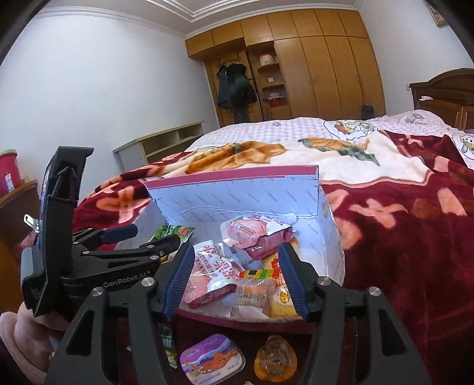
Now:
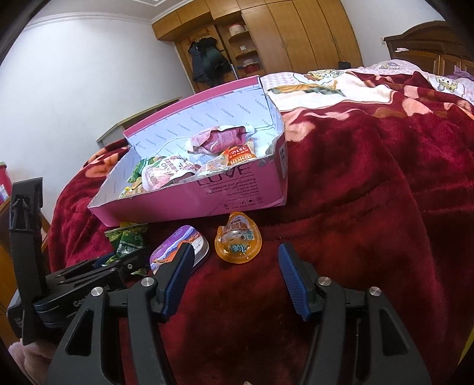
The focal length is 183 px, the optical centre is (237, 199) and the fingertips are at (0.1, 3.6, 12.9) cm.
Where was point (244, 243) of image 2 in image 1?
[282, 368]
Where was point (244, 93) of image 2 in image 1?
[297, 181]
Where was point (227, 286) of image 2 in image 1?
out of view
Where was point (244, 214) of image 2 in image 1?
[284, 340]
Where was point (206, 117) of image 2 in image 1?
[246, 195]
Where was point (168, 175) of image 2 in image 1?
[203, 277]
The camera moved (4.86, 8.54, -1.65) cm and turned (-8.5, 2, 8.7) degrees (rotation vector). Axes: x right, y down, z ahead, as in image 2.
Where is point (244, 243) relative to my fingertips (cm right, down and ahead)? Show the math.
Match in image 1: (282, 368)
Lens distortion: too large to triangulate
Depth ≈ 13.7 cm
Right of the camera = (x - centre x) * depth / focal length = (244 - 237) * 13.7 / 183 = 0.5 cm
Down from the camera = (y - centre y) * depth / focal length = (243 - 199) * 13.7 / 183 = 3.3 cm
Offset = (right, down, depth) - fingertips = (0.5, 3.3, 13.7) - (0.1, 3.6, 12.9) = (0.4, -0.3, 0.8) cm
Is that point where the fingertips would close? maybe
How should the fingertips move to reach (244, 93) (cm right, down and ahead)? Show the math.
Match in image 1: (297, 181)
Lens distortion: too large to triangulate
Depth ≈ 22.8 cm
Right of the camera ≈ 1.0 cm
Down from the camera ≈ -14.9 cm
Offset = (right, down, depth) - fingertips = (1.0, -14.9, 22.8) - (0.1, 3.6, 12.9) = (0.9, -18.5, 9.9) cm
Is that point where the fingertips would close? no
